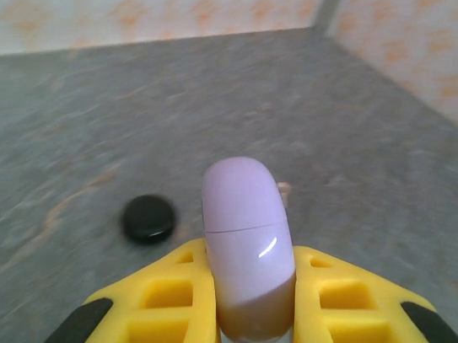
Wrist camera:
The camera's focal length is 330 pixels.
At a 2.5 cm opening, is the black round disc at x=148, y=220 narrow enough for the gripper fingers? No
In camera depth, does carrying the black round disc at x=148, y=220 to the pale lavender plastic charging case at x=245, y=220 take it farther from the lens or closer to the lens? Closer
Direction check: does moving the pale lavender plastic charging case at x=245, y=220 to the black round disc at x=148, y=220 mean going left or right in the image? Left
